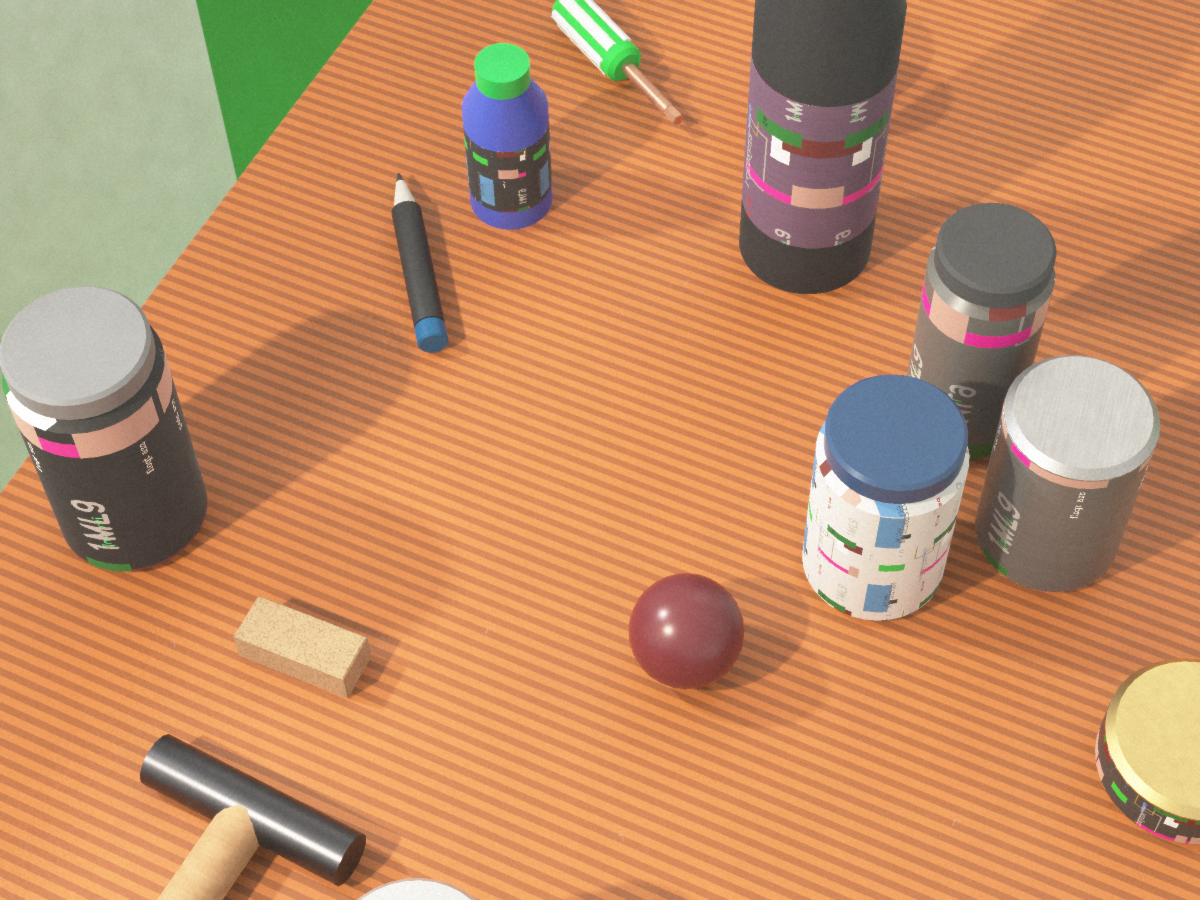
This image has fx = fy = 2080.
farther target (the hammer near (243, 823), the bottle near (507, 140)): The bottle
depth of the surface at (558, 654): 105 centimeters
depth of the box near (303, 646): 103 centimeters
